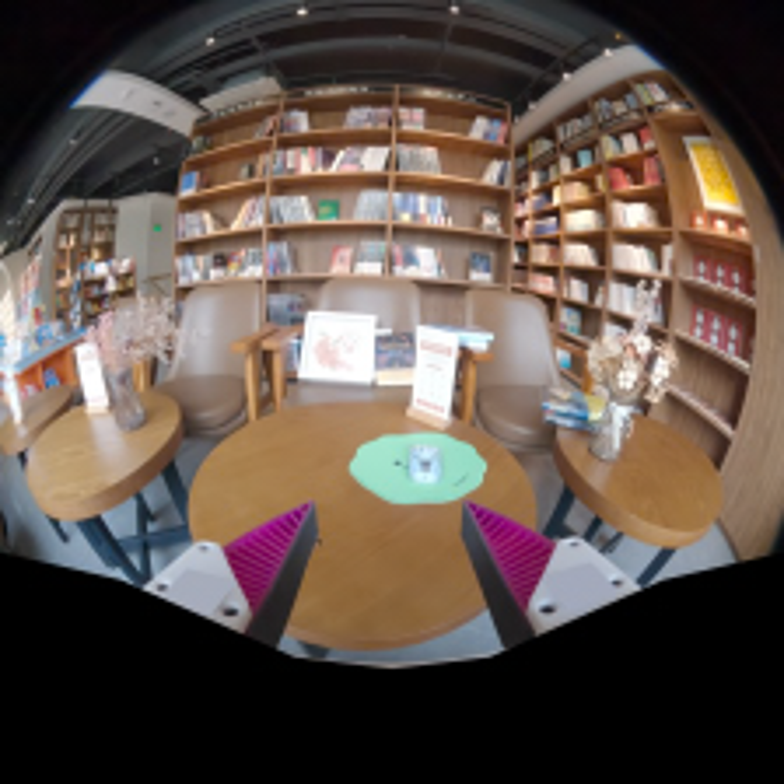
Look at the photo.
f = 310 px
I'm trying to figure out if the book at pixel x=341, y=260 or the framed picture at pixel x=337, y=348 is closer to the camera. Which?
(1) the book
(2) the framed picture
2

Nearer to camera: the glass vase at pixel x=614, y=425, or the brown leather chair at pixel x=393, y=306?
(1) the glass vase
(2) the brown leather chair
1

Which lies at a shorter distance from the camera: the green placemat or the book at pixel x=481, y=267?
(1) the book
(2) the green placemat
2

